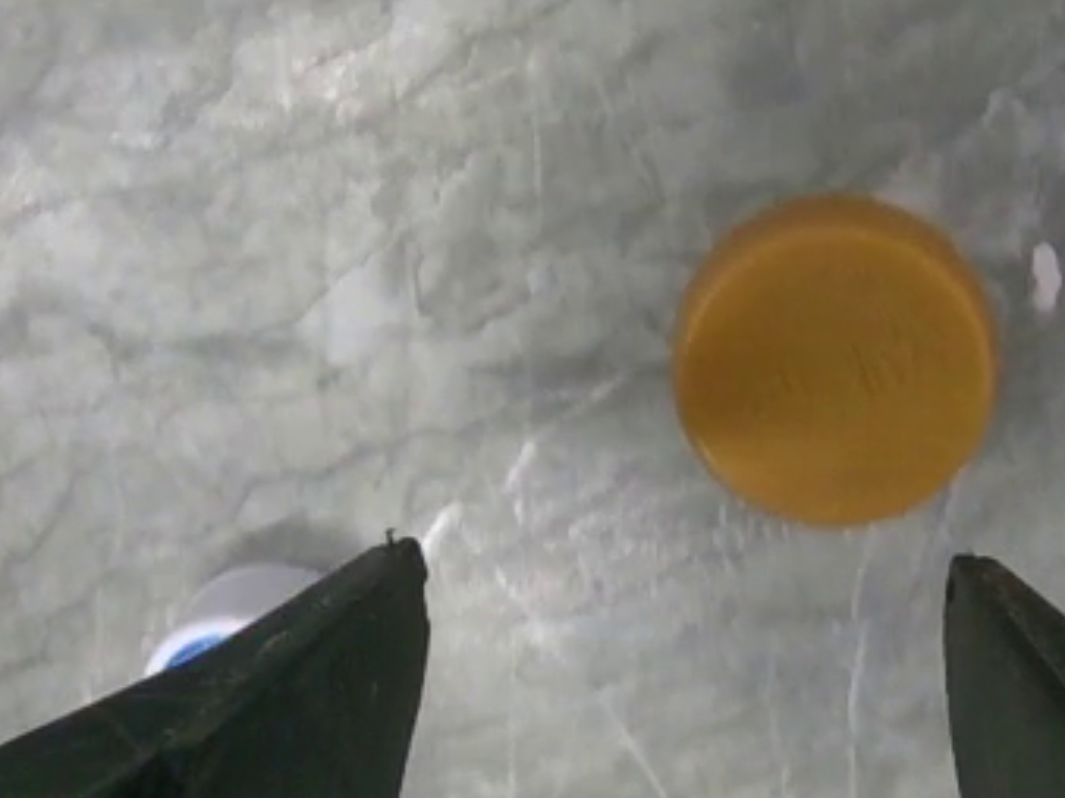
The real width of the orange cap at x=830, y=347 is roughly 3.8 centimetres.
